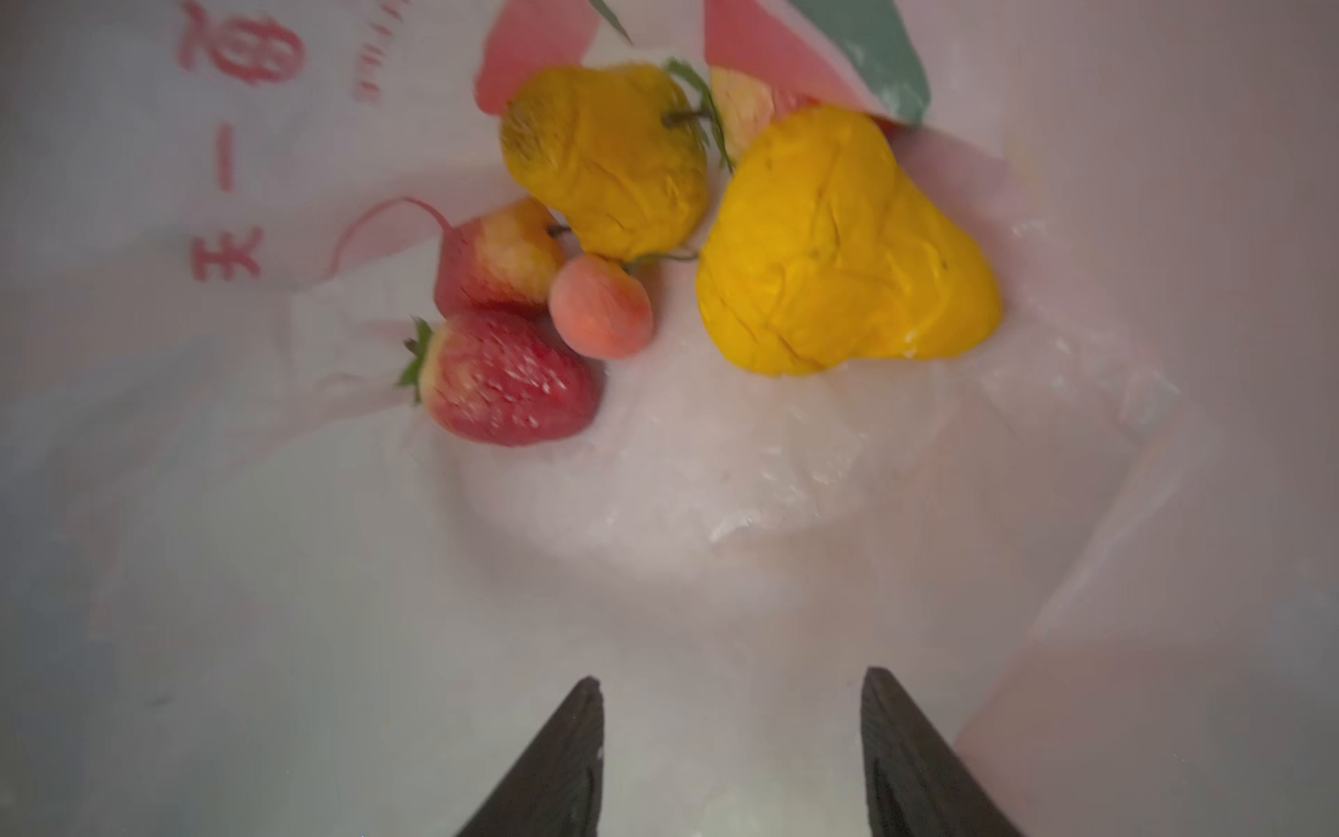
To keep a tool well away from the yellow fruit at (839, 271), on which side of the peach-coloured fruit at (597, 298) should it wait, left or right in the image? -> left
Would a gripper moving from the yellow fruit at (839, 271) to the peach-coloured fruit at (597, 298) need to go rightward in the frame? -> no
